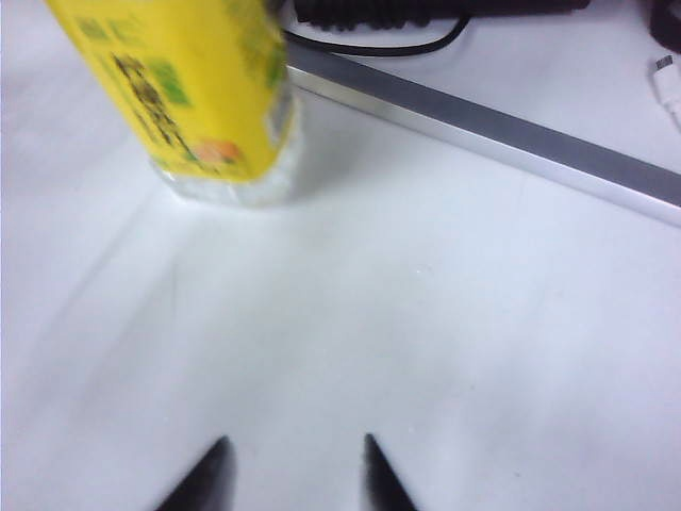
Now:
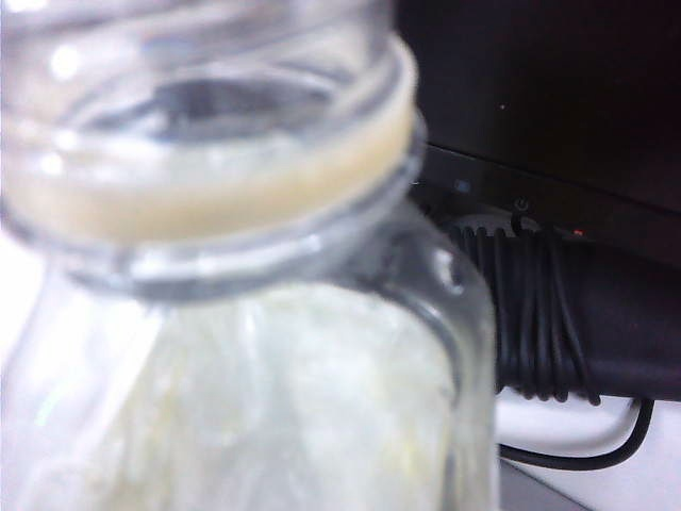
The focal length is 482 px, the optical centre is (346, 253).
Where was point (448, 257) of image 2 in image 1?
out of view
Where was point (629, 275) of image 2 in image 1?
out of view
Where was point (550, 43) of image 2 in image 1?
out of view
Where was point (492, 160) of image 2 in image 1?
out of view
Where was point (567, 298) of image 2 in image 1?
out of view
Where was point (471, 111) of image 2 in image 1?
out of view
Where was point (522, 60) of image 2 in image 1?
out of view
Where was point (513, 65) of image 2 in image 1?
out of view
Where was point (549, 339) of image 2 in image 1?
out of view
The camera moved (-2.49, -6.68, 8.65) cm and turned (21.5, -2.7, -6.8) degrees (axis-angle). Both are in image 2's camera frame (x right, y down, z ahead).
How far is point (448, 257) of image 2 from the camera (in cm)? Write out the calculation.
Same point in image 1: out of view, so can't triangulate
Estimated depth ≈ 19.9 cm
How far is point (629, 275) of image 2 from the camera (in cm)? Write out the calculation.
Same point in image 1: out of view, so can't triangulate
Estimated depth ≈ 18.1 cm
